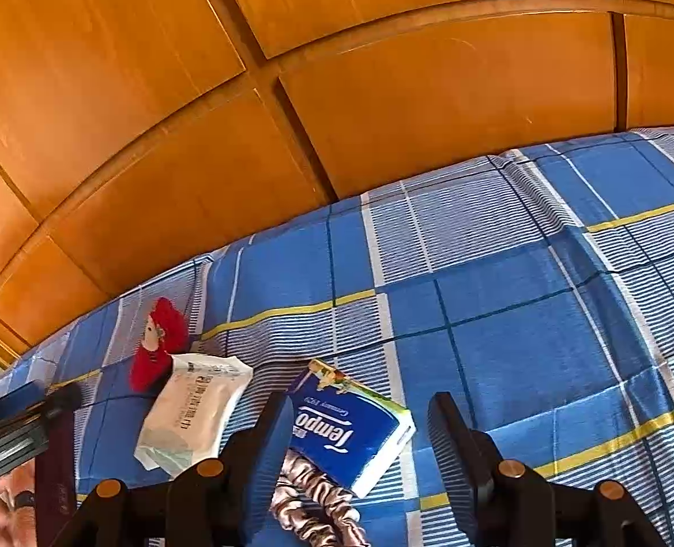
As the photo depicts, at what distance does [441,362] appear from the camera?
20.8cm

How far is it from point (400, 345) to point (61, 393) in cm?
45.5

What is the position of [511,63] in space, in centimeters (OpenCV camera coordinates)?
(17.2, -22.0, 28.5)

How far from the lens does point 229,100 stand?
316 mm

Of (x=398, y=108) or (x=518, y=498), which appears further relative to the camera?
(x=398, y=108)

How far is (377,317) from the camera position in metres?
0.25

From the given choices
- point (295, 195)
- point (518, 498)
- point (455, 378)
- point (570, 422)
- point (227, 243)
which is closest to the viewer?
point (518, 498)

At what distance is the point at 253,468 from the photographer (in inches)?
2.95

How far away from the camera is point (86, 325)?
0.43m

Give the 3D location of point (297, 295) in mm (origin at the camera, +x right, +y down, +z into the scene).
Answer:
(-33, 18, 294)

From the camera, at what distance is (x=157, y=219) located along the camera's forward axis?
0.40m

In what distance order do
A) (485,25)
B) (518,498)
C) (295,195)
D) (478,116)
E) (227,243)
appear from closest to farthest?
(518,498) < (485,25) < (478,116) < (295,195) < (227,243)

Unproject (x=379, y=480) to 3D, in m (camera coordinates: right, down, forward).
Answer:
(0.022, 0.113, 0.170)

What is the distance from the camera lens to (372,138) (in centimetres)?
35.1

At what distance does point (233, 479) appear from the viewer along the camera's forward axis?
2.77 inches

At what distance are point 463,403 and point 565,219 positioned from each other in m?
0.17

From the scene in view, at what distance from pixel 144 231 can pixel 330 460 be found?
38.5cm

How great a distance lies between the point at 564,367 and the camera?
172 mm

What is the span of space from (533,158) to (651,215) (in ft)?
0.44

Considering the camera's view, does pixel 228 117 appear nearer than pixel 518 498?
No

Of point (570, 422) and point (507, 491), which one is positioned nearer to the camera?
point (507, 491)

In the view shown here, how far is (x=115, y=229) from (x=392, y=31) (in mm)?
404

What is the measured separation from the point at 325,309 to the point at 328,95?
208mm
